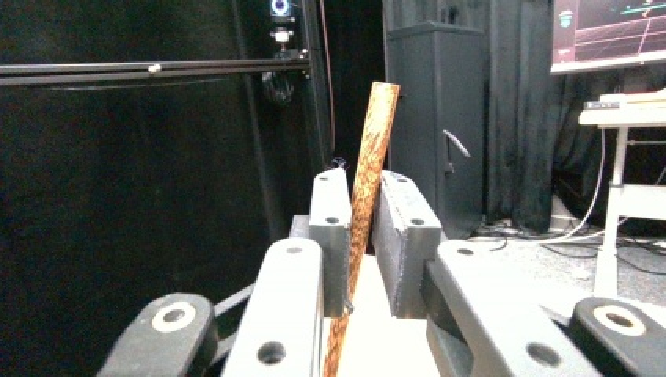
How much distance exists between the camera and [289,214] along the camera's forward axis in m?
1.468

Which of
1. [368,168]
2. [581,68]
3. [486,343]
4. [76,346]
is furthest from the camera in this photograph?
[581,68]

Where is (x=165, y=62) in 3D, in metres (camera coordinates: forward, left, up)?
(0.924, 0.452, 0.345)

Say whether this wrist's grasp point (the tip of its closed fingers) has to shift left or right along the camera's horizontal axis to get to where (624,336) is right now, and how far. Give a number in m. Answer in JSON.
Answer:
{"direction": "right", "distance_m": 0.034}

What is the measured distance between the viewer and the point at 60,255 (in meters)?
0.859

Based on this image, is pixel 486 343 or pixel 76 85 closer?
pixel 486 343

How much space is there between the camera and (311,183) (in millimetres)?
1556

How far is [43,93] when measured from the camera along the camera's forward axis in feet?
2.608

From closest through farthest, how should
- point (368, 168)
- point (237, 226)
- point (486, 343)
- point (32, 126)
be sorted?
point (486, 343) < point (368, 168) < point (32, 126) < point (237, 226)

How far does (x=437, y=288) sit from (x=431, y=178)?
1.513 meters

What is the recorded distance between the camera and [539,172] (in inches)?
71.49

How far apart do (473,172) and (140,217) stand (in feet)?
5.115

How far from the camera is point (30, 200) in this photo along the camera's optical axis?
804 millimetres

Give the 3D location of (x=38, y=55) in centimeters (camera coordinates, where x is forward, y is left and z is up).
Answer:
(78.3, 67.8, 30.7)

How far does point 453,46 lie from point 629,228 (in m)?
1.329

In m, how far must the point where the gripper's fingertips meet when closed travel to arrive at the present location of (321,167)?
1.392

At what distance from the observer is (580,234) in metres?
1.779

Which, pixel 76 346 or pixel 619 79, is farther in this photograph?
pixel 619 79

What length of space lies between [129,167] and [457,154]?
1315 mm

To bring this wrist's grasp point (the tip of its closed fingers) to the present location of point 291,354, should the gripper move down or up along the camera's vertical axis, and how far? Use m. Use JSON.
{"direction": "down", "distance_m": 0.016}

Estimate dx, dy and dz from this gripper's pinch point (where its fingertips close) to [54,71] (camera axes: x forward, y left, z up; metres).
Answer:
(0.665, 0.646, 0.276)

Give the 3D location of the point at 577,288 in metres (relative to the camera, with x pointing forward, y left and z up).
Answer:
(1.429, -1.037, -0.421)

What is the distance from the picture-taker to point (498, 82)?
5.973 ft

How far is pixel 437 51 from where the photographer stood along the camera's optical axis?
1.359 m

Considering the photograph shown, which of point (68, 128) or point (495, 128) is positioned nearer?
point (68, 128)

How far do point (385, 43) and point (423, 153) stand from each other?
49.9 centimetres

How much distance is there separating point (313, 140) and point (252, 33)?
1.572 ft
